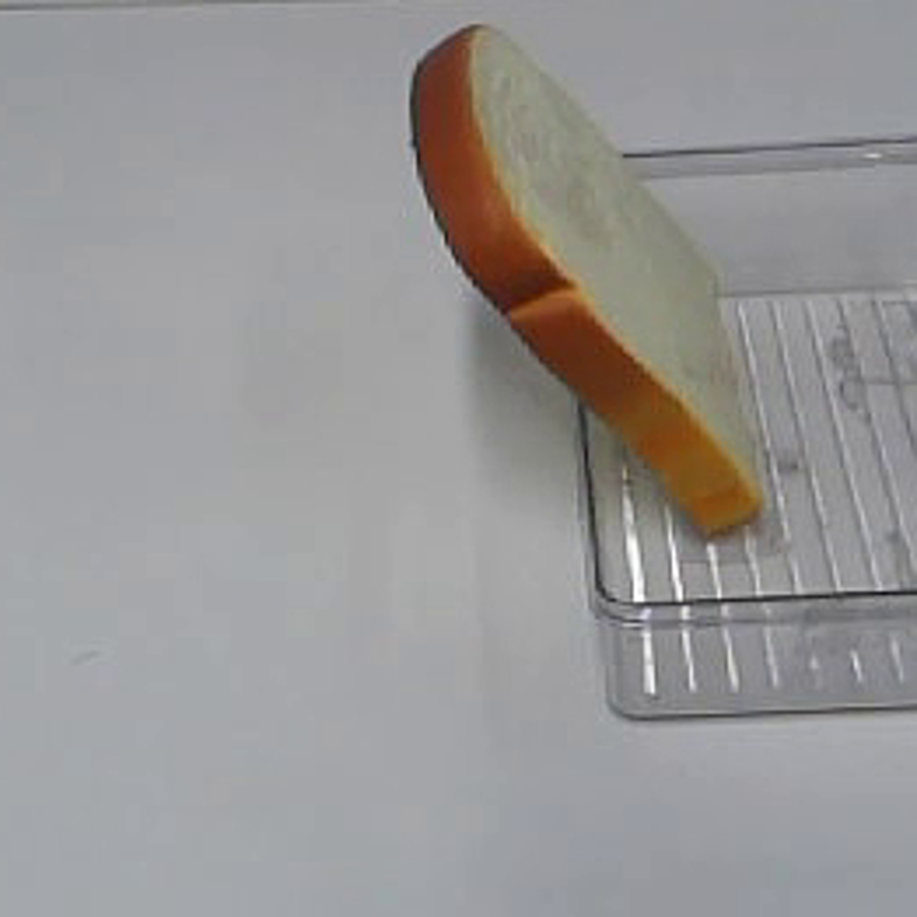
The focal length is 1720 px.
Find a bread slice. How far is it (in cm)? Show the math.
Location: (544, 208)
Opposite edges: (421, 67), (755, 468)
Size in pixels = sqrt((755 - 421)**2 + (468 - 67)**2) = 522 px
True size ~ 14.1 cm
Distance from the camera = focal length * true size / size in pixels = 1720 * 14.1 / 522 = 46.5 cm
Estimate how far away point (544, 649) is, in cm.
47.2
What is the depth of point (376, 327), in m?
0.565
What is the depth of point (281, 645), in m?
0.476
